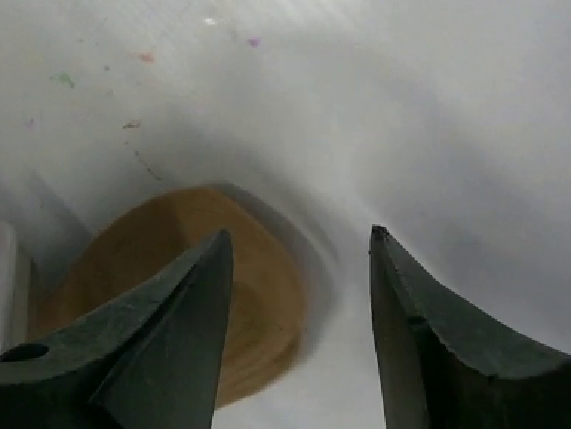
Work out how far the surface at 98,267 is from the camera's viewpoint. I need it in inches. Roughly is fine. Answer: 9 inches.
How distant is the surface at 327,251 from the surface at 149,189 (inches)? Roughly is fine. Answer: 3 inches.
am i right that the surface at 375,208 is further from camera than the surface at 402,275 Answer: Yes.
What's the distance from my viewpoint to the surface at 149,189 (inches)? Roughly is fine. Answer: 9 inches.
Would the surface at 209,100 be more than 4.1 inches from the camera in this shot? Answer: Yes.
